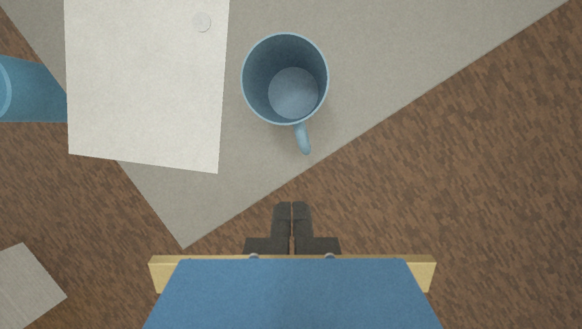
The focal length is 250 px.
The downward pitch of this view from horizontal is 80°.
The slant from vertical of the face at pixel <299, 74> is 90°.
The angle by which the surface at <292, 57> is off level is 86°.
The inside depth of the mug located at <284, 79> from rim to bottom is 0.094 m.
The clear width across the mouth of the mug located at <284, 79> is 0.071 m.
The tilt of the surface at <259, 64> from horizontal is 88°.
